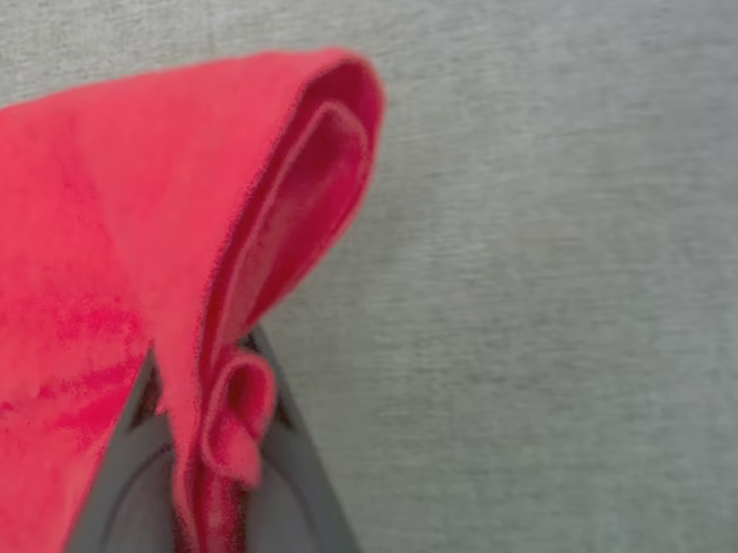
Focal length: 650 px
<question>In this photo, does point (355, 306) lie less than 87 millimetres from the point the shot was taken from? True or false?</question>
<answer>False</answer>
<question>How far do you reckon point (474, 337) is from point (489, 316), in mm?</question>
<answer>6 millimetres</answer>
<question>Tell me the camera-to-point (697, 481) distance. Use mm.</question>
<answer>158 millimetres</answer>
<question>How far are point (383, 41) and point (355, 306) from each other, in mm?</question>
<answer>69 millimetres</answer>
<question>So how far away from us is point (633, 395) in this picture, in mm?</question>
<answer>160 millimetres</answer>
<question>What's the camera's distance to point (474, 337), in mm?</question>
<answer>162 millimetres</answer>
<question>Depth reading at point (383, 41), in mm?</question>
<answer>173 millimetres</answer>
